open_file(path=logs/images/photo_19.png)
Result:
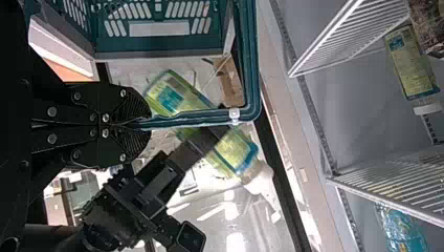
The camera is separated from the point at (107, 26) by thirty-seven centimetres.
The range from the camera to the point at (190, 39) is thirty-nine centimetres.
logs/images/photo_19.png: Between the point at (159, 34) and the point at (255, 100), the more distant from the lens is the point at (159, 34).
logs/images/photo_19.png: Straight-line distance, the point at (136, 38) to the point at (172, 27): six centimetres.
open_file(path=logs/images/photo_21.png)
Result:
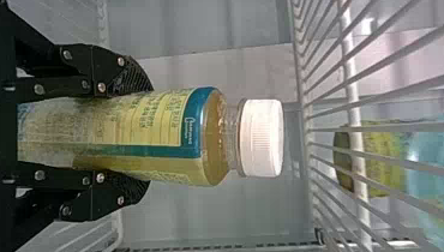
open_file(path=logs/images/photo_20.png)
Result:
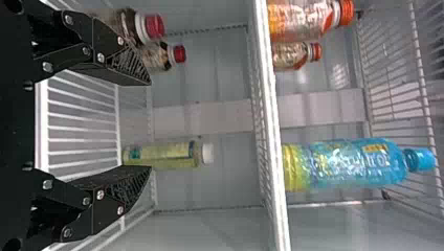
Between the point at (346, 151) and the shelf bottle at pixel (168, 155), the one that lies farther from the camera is the shelf bottle at pixel (168, 155).
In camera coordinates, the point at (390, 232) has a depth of thirty-six centimetres.
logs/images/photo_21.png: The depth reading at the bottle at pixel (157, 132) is thirteen centimetres.
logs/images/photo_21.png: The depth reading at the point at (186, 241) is thirty-eight centimetres.
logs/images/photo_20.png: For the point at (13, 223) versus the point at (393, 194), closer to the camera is the point at (13, 223).
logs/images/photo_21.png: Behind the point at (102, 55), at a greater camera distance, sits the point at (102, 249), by twenty-two centimetres.
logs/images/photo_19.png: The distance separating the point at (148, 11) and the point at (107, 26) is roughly seven centimetres.
